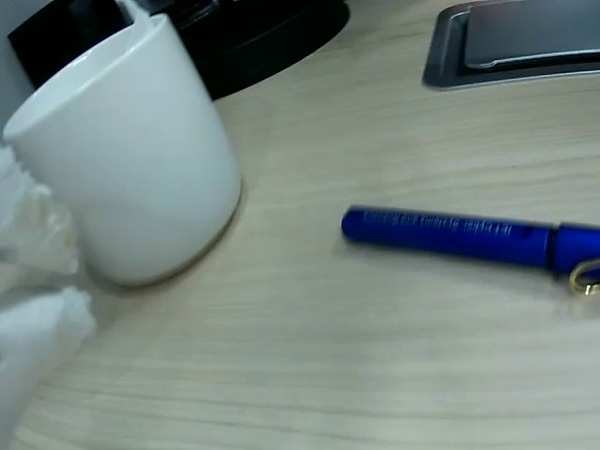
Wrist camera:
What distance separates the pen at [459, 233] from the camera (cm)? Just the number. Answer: 15.5
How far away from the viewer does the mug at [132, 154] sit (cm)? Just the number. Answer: 17.3
